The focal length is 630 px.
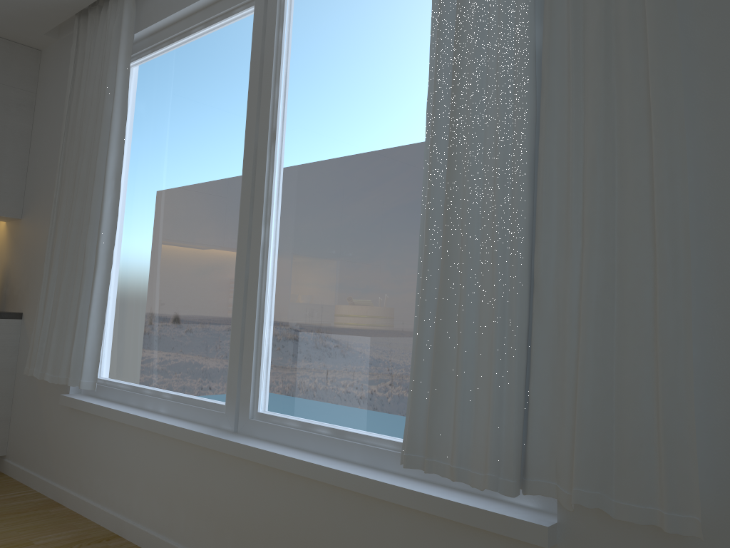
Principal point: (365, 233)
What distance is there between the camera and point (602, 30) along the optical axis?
155cm

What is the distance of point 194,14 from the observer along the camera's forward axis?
3104 millimetres

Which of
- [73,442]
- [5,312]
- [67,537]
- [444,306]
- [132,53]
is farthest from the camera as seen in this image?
[5,312]

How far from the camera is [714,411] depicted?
1347mm

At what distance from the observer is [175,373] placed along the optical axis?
2.88 metres

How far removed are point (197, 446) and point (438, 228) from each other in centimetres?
144

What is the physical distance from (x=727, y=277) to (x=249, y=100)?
6.47ft

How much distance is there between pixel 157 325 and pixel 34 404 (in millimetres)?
1203

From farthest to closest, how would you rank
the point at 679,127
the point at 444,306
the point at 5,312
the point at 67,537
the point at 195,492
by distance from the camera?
the point at 5,312 → the point at 67,537 → the point at 195,492 → the point at 444,306 → the point at 679,127

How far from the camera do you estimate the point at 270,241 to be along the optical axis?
8.32 feet

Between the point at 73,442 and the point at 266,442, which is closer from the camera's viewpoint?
the point at 266,442

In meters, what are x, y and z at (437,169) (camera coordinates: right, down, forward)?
(0.21, -0.19, 1.84)

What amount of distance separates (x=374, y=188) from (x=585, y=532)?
1.22m

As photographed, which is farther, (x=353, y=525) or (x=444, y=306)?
(x=353, y=525)

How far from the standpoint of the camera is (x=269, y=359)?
2457mm

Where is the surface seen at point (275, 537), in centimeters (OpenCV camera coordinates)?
(-31, 105, 218)

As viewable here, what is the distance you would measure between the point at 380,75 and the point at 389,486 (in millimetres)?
1370

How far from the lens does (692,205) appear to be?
1.43 meters

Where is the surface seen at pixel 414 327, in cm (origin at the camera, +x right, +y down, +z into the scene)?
(15, 27, 185)

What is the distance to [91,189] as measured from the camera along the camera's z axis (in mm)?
3289

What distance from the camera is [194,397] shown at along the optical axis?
2.75 metres

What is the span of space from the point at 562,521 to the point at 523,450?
0.18 m

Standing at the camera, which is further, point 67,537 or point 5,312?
point 5,312
